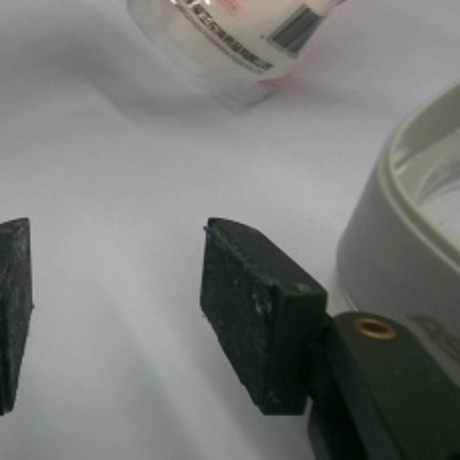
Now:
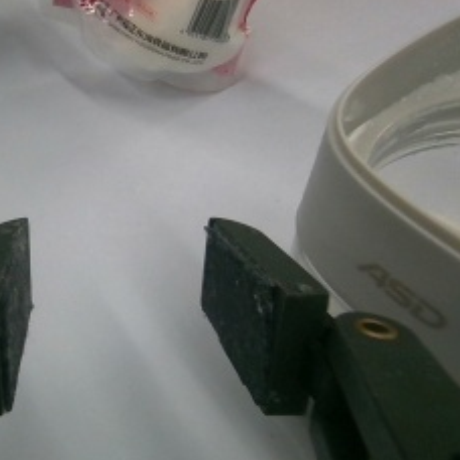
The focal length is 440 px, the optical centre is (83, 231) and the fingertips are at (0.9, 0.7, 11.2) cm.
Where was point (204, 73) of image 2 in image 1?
[255, 83]
